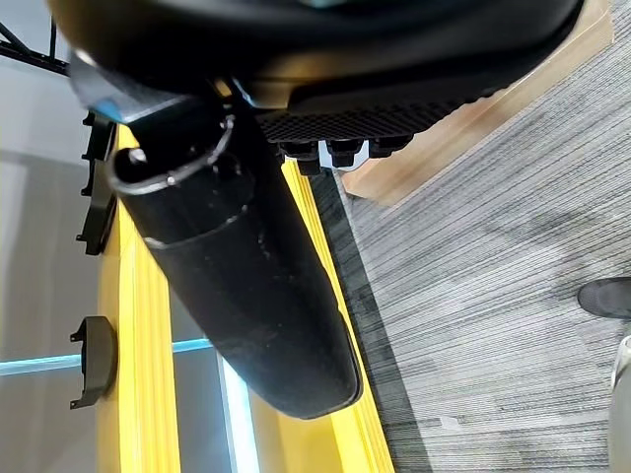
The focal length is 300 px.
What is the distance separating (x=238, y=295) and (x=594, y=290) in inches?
26.74

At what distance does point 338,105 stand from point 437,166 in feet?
2.401

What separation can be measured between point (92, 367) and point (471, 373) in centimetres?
73.4

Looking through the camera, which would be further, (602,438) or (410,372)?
(410,372)

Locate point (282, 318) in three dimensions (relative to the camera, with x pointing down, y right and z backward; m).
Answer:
(0.020, -0.009, -0.083)

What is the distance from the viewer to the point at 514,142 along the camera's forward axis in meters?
0.636

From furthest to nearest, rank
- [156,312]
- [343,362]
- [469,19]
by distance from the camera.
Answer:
1. [156,312]
2. [343,362]
3. [469,19]

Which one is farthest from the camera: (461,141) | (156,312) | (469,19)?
(461,141)

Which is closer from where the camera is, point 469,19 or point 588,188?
point 469,19

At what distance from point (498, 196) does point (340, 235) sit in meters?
0.478

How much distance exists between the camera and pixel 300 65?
0.170 ft

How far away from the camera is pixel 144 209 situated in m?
0.062

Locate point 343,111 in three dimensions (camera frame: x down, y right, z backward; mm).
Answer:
(-30, 6, -68)

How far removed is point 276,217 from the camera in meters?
0.072

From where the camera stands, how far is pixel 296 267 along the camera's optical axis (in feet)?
0.262

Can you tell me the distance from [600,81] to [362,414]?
2.569 feet

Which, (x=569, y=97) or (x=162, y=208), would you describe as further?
(x=569, y=97)

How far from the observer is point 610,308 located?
19.66 inches

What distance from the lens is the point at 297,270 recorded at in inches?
3.17

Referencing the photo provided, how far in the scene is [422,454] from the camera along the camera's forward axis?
715mm

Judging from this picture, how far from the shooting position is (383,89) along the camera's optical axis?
0.060 meters

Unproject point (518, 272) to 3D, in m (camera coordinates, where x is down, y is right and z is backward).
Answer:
(0.055, 0.415, -0.612)

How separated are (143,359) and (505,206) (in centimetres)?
73.8
